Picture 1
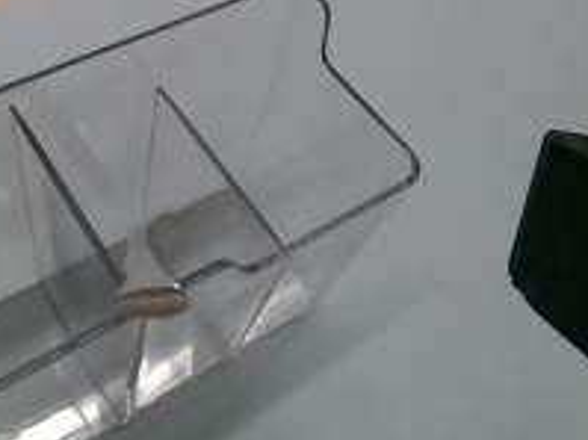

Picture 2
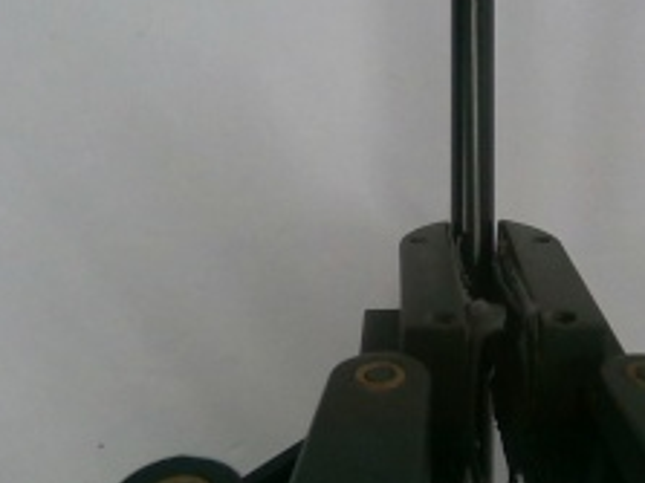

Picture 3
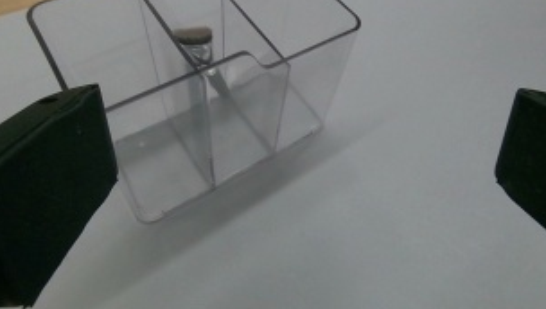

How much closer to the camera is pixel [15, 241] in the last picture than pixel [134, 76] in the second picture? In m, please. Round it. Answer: 0.11
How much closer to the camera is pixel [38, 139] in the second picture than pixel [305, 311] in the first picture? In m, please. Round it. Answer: 0.06
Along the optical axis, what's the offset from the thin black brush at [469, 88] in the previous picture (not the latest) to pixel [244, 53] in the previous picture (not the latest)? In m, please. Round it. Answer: 0.06
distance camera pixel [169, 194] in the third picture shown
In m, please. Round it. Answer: 0.20
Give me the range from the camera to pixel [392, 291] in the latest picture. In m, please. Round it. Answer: 0.20
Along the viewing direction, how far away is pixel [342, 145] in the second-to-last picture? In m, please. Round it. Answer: 0.15
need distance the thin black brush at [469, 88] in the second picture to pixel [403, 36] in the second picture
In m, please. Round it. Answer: 0.06
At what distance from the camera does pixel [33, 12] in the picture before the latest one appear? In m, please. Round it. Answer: 0.18
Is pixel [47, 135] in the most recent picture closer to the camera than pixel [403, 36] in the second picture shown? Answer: yes
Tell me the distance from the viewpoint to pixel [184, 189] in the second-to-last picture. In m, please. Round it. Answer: 0.16
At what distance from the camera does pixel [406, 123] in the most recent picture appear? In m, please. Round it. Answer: 0.26
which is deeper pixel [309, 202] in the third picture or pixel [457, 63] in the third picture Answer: pixel [457, 63] in the third picture
